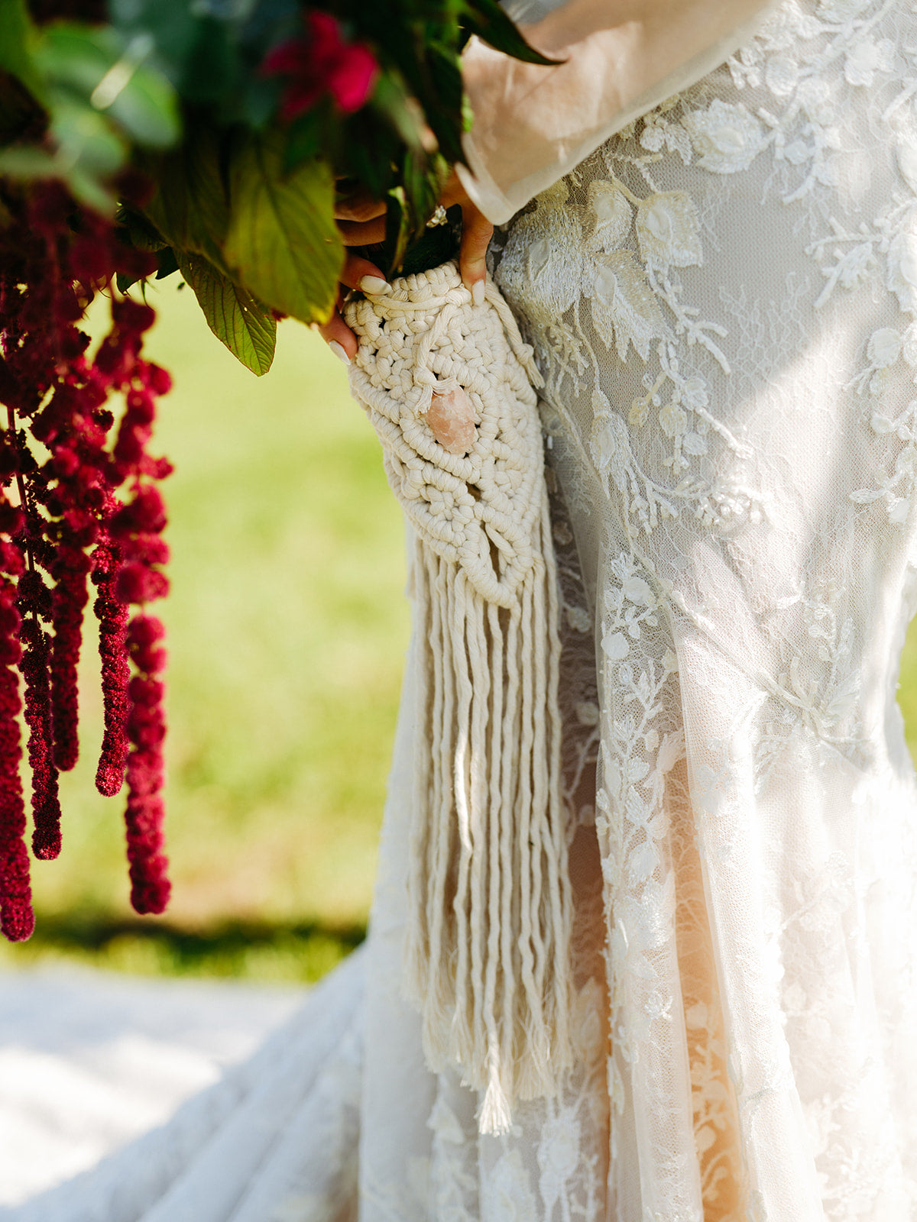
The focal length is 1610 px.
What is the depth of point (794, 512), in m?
0.811
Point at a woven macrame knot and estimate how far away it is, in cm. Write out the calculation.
Pixel: (474, 686)
Edge pixels: (450, 264), (505, 1126)
Apparent span = sqrt((505 - 450)^2 + (1126 - 264)^2) = 864 px
True span: about 46.0 cm
Depth = focal length * true span / apparent span = 1610 * 46.0 / 864 = 85.7 cm
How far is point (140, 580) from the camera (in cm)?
70.1
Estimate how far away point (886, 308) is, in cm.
79.1
